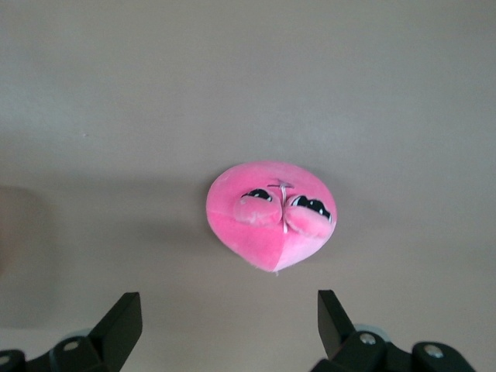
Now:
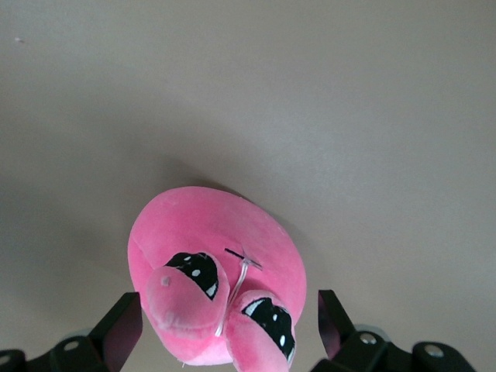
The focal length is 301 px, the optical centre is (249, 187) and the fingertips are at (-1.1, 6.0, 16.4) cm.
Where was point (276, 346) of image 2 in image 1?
[318, 214]
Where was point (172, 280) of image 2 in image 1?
[246, 199]
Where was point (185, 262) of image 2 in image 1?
[248, 193]
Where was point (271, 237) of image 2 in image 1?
[292, 171]
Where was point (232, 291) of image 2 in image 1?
[282, 201]
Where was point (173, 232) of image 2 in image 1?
[233, 191]
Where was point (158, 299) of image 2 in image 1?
[243, 210]
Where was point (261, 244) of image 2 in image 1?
[288, 176]
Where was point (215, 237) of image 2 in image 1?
[258, 182]
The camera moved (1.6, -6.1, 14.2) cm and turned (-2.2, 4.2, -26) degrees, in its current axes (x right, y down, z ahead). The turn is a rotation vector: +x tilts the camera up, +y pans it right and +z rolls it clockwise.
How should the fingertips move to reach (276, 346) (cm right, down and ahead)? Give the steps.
Match in image 1: (318, 214)
Lens distortion: small
Corrected for the turn = (318, 214) rotated by (2.2, -4.2, 26) degrees = (280, 225)
Parallax in y = 225 − 346 = -121 px
Pixels from centre = 225 − 187 = 38 px
Depth = (focal length × move down − pixels from centre × move ahead) / parallax = (301 × (-6.1) − 38 × 14.2) / (-121) = (-1836.1 − 539.6) / (-121) = -2375.7 / (-121) = 19.6 cm
Right of the camera = (x − centre x) × depth / focal length = (276 − 249) × 19.6 / 301 = 1.8 cm
Down from the camera = (y − centre y) × depth / focal length = (346 − 187) × 19.6 / 301 = 10.4 cm
Offset = (right, down, depth) − fingertips = (1.8, 10.4, 19.6) − (-1.1, 6.0, 16.4) = (2.9, 4.4, 3.2) cm
Between the fingers? no
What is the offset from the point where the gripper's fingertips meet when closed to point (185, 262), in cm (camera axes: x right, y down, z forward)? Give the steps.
Match in image 1: (248, 193)
Lens distortion: small
Corrected for the turn = (248, 193) rotated by (2.2, -4.2, 26) degrees = (227, 176)
Parallax in y = 176 − 262 = -86 px
Pixels from centre = 176 − 187 = -11 px
Depth = (focal length × move down − pixels from centre × move ahead) / parallax = (301 × (-6.1) − (-11) × 14.2) / (-86) = (-1836.1 − (-156.2)) / (-86) = -1679.9 / (-86) = 19.5 cm
Right of the camera = (x − centre x) × depth / focal length = (185 − 249) × 19.5 / 301 = -4.1 cm
Down from the camera = (y − centre y) × depth / focal length = (262 − 187) × 19.5 / 301 = 4.9 cm
Offset = (right, down, depth) − fingertips = (-4.1, 4.9, 19.5) − (-1.1, 6.0, 16.4) = (-3.0, -1.1, 3.1) cm
Between the fingers? no
